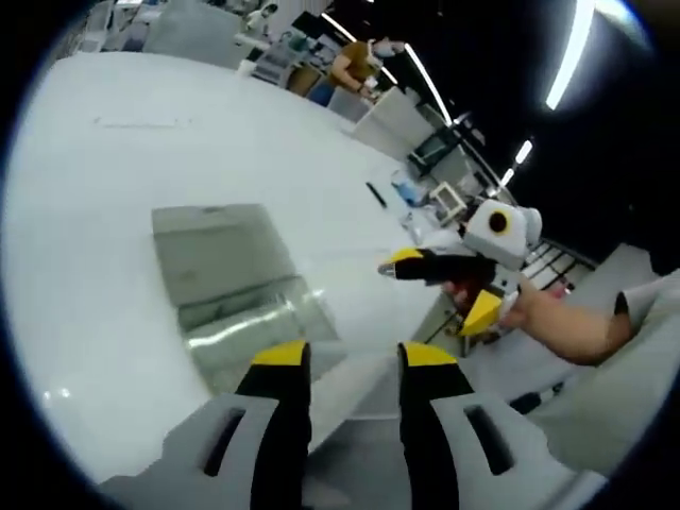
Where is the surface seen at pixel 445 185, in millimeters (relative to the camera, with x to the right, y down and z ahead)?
(574, -374, 1237)

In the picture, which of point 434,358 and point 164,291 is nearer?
point 434,358

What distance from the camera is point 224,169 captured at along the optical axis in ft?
1.13

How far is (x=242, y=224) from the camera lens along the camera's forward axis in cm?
28.2

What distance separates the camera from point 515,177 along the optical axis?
4.19m

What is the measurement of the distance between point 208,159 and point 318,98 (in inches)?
49.85

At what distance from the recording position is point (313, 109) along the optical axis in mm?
1010

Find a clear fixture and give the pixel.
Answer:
(239, 292)

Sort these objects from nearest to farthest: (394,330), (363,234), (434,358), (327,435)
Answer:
(434,358) < (327,435) < (394,330) < (363,234)

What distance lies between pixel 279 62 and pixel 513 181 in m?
5.42

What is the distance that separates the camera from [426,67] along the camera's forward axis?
3591 millimetres

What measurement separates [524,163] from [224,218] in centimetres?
571.9

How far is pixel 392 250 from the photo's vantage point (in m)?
0.61

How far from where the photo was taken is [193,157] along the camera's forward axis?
303mm

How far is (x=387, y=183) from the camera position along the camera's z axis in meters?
1.00

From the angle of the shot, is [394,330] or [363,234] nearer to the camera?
[394,330]

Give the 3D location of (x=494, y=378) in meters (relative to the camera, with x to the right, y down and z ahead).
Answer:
(1.527, 1.384, 1.723)

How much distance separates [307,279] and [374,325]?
145 millimetres
